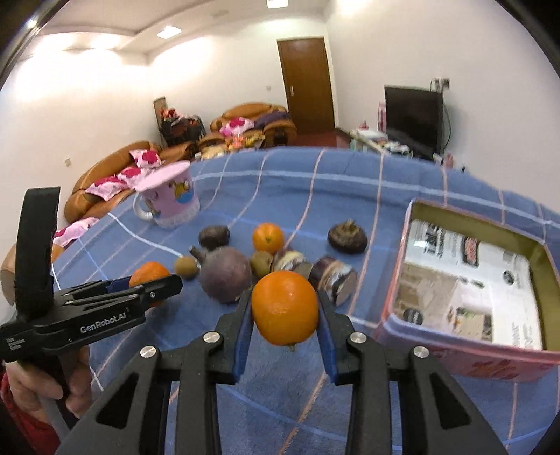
Verify: width of the smaller orange at pixel <267, 236> > 2 cm? Write 1 for yes and 0 for no.
1
the depth at the larger orange at pixel <284, 305>?
Approximately 9.2 cm
I'm curious how wide the larger orange at pixel <284, 305> is.
Approximately 3.2 cm
